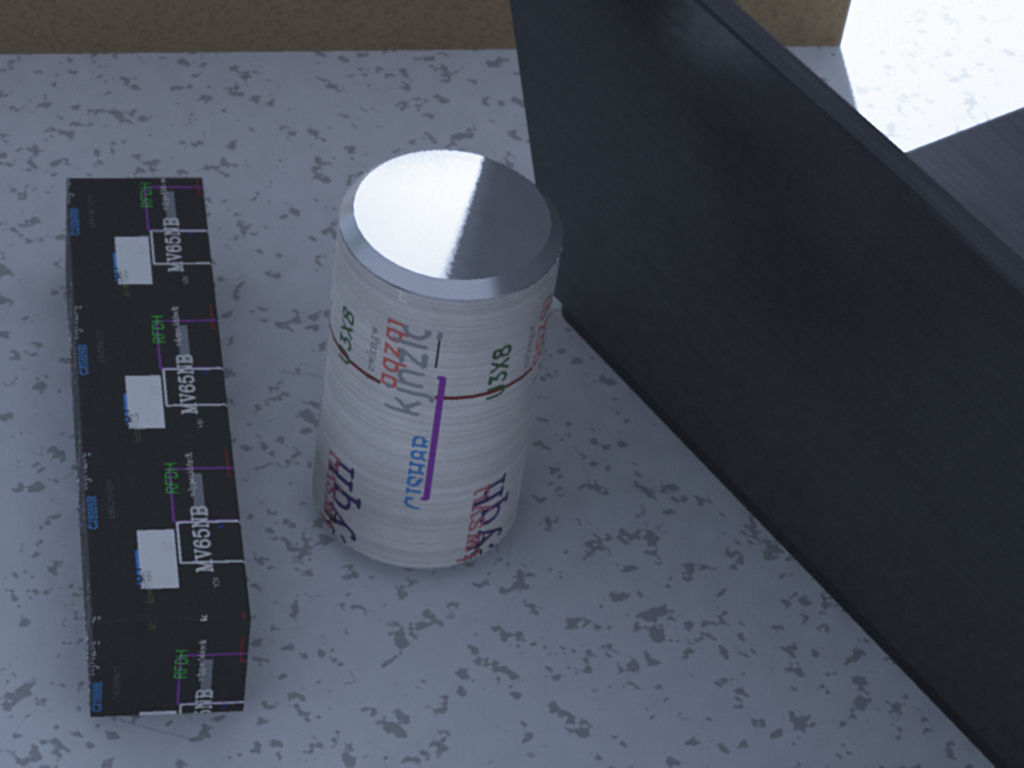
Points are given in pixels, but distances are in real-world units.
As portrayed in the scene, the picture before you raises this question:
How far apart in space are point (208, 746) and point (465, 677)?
3.25 inches

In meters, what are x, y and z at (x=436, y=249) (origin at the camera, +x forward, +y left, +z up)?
(0.829, 0.022, 0.039)

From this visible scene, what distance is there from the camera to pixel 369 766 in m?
0.845

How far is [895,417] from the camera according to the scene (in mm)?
799

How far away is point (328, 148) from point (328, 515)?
0.635ft

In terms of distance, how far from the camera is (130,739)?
0.842 metres

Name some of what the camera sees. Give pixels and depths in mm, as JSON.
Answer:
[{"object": "can", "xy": [433, 356], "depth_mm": 836}]

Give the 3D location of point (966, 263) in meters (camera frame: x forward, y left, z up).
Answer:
(0.713, -0.113, 0.030)

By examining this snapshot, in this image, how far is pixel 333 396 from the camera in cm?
87.2

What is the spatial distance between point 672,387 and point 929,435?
0.544 ft

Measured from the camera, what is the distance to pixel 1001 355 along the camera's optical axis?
723 millimetres

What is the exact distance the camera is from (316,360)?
38.08 inches

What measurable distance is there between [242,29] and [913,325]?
0.397 metres

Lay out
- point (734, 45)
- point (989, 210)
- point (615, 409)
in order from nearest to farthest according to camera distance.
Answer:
point (734, 45) < point (615, 409) < point (989, 210)

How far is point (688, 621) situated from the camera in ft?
2.958

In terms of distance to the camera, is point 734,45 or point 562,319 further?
point 562,319

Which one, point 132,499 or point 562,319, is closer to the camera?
point 132,499

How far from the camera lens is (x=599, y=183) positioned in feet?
2.950
